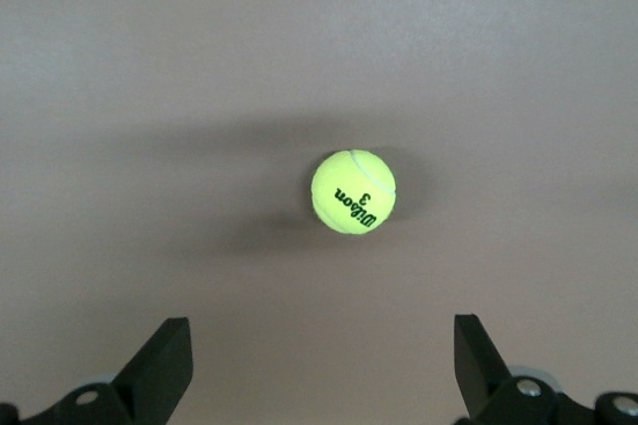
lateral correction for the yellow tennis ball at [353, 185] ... right
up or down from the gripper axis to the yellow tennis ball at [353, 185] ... up
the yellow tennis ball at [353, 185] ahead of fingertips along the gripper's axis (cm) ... 18
